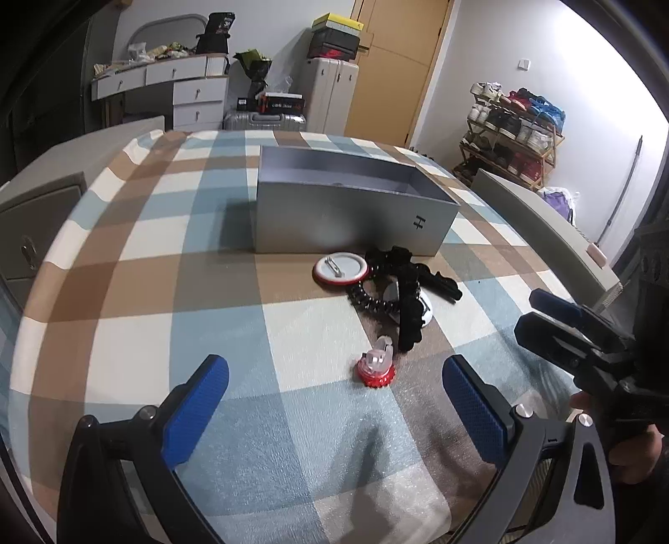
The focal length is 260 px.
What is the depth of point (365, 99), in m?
1.828
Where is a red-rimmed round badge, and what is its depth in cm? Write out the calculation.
Location: (338, 269)
Edges: (313, 268), (368, 268)
Apparent size = 368 - 313 = 55 px
Real size ~ 4.2 cm
Depth = focal length * real size / apparent size = 260 * 4.2 / 55 = 19.9 cm
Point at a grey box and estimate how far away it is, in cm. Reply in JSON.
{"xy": [319, 201], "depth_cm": 18.1}
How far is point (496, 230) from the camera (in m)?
0.371
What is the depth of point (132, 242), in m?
0.181
